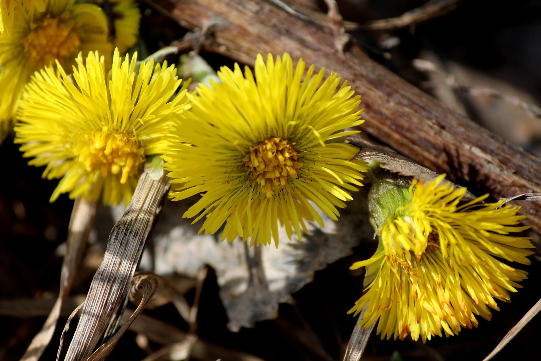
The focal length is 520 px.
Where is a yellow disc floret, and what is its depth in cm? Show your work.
Location: (267, 151)
Endpoints: (175, 199), (358, 97)
Span in the image = sqrt((358 - 175)^2 + (199 - 97)^2) = 210 px
Actual span ≈ 2.8 cm
Depth = focal length * actual span / span in the image = 520 * 2.8 / 210 = 6.9 cm
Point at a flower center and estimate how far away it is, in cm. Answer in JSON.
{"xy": [111, 154], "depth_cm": 7.3}
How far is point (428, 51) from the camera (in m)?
0.11
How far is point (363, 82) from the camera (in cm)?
8.1
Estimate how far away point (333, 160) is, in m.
0.07
